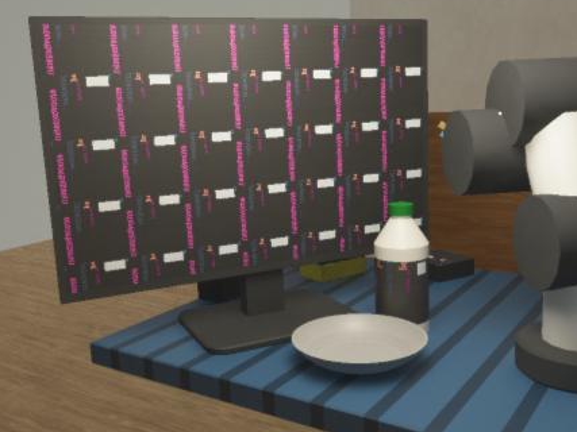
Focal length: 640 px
How far into the scene is the box at (449, 266), counting from the camera?
A) 110 millimetres
B) 231 millimetres
C) 488 millimetres
D) 1028 millimetres
=> D) 1028 millimetres
Would you say the bottle at (402, 269) lies more than 1000 millimetres from where the camera is?
A) Yes
B) No
=> B) No
Could you work out the distance between the box at (449, 266) and the bottle at (402, 269)?
A) 97 millimetres
B) 455 millimetres
C) 163 millimetres
D) 272 millimetres
=> D) 272 millimetres
What is the depth value of the bowl at (360, 342)?
A) 409 millimetres
B) 776 millimetres
=> B) 776 millimetres
What is the Euclidean distance between the monitor at (227, 155) and the surface at (370, 168)?
A) 100 millimetres
B) 214 millimetres
=> B) 214 millimetres
Order the surface at (187, 151) and the surface at (370, 207) by distance to the camera: which is closest?
A) the surface at (187, 151)
B) the surface at (370, 207)
=> A) the surface at (187, 151)
